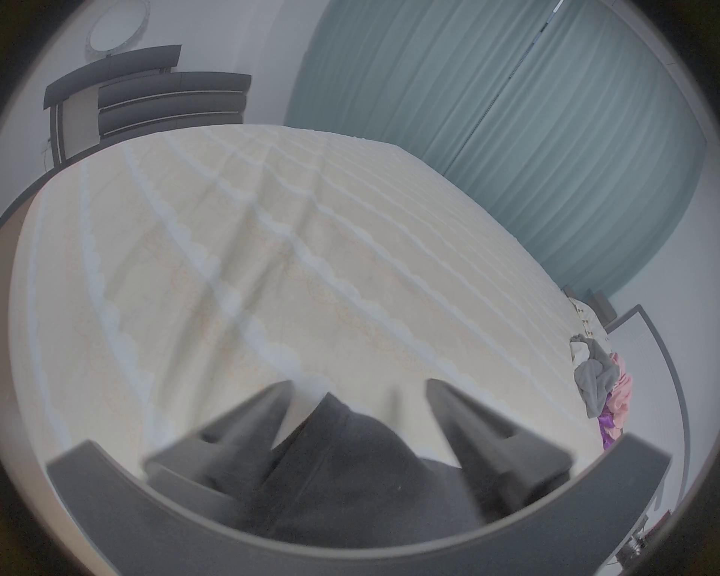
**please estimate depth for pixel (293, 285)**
5.7in.

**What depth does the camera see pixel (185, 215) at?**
5.3in.

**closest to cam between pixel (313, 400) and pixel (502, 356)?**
Pixel (313, 400).

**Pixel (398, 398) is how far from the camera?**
4.9in.

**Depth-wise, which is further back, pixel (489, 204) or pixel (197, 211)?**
Pixel (489, 204).

